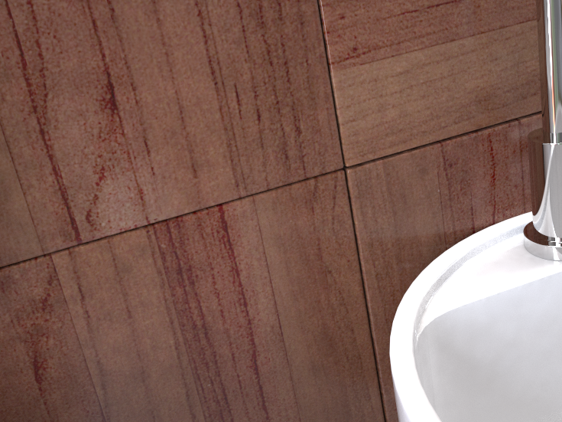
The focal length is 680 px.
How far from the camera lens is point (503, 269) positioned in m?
0.55

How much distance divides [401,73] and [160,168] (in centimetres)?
20

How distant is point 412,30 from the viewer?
20.4 inches

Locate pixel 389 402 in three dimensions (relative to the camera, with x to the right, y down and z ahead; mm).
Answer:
(98, 172, 629)

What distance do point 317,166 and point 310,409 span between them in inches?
8.7

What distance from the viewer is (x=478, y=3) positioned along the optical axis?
53cm

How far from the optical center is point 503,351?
21.2 inches

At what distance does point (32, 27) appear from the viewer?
0.43 meters

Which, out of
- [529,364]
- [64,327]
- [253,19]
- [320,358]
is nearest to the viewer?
[253,19]

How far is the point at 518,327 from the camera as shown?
0.54m

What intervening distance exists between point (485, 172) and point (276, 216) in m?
0.18

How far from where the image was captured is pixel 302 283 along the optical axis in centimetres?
56

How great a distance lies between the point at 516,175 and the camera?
0.59m

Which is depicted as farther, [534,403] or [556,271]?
[534,403]

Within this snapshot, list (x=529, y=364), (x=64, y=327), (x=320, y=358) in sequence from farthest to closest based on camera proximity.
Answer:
(x=320, y=358) > (x=529, y=364) > (x=64, y=327)

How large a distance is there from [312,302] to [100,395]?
0.19 metres

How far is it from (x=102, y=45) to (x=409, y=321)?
286 millimetres

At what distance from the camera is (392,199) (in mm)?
560

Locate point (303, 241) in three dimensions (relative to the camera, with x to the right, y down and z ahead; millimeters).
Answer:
(18, 24, 548)

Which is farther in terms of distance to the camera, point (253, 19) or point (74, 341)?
point (74, 341)

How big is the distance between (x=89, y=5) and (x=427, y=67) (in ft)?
0.85

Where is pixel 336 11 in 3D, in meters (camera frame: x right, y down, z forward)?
(0.04, -0.15, 0.49)

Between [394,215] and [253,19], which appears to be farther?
[394,215]
